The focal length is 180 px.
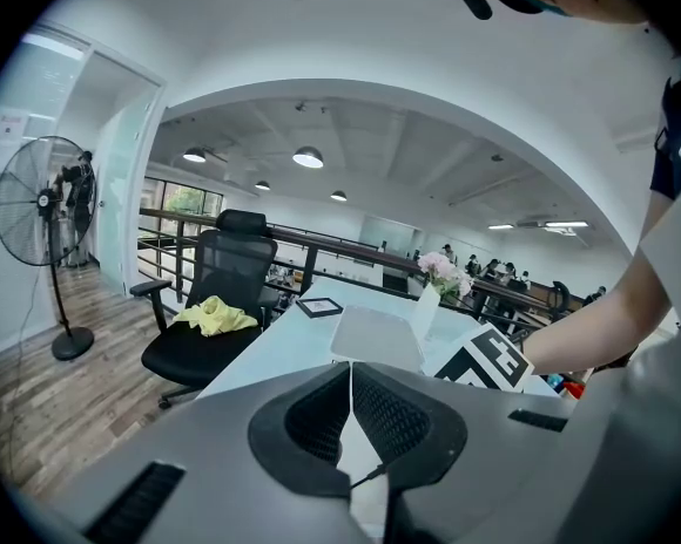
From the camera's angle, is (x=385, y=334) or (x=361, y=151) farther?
(x=361, y=151)

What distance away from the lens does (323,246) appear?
3.788 ft

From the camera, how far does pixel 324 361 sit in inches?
15.14

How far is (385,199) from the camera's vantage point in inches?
208.53

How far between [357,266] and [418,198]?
295.3 centimetres

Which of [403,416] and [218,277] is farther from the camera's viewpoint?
[218,277]

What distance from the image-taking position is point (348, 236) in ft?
18.293

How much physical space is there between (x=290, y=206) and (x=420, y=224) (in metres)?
4.306

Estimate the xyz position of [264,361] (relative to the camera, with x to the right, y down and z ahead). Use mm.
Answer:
(-164, 191, 338)

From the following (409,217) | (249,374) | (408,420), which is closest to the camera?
(408,420)

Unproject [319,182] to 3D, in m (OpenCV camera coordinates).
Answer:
(-0.692, -2.963, 5.501)

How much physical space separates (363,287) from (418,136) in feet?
13.157

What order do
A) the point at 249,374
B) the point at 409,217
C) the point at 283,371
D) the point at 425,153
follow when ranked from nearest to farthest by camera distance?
the point at 249,374 → the point at 283,371 → the point at 425,153 → the point at 409,217

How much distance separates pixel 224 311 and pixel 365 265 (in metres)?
4.536

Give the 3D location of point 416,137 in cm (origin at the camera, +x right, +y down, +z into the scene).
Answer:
(162.3, -299.3, 318.9)

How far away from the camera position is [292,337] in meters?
0.451

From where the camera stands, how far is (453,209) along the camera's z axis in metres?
4.975

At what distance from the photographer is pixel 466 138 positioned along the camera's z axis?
2578 mm

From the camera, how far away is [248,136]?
396.5cm

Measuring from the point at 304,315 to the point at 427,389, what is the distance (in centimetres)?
54.3

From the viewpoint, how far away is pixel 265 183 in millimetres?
5581

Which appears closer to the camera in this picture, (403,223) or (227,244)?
(227,244)

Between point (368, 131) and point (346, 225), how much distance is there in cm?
275.7
